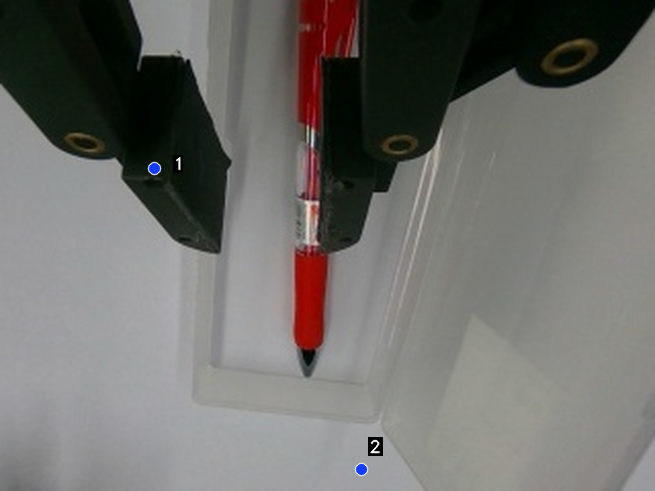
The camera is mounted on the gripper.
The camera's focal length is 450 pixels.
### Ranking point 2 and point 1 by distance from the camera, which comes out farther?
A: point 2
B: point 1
A

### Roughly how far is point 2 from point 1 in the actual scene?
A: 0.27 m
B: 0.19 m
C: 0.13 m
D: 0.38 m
B

